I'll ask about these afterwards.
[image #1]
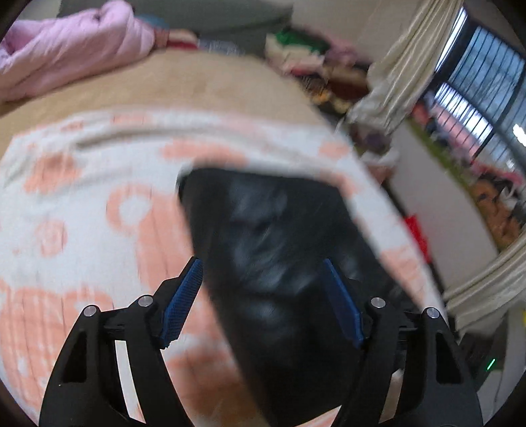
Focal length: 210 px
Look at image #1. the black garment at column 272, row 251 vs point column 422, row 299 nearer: the black garment at column 272, row 251
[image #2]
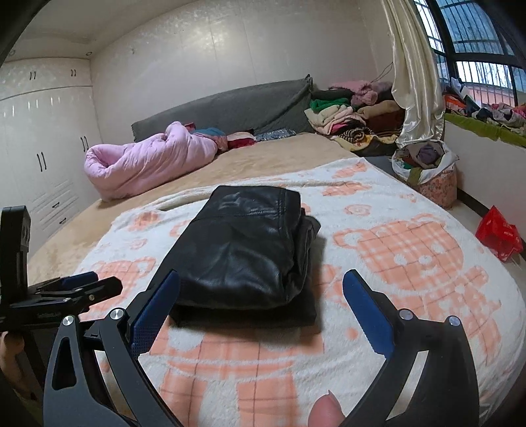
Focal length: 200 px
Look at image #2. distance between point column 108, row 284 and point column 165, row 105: 260 cm
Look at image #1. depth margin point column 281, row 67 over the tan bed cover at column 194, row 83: 62 cm
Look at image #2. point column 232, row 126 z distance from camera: 198 cm
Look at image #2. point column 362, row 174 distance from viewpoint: 61 cm
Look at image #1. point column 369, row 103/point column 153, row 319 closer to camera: point column 153, row 319
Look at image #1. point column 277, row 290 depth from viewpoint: 17 cm
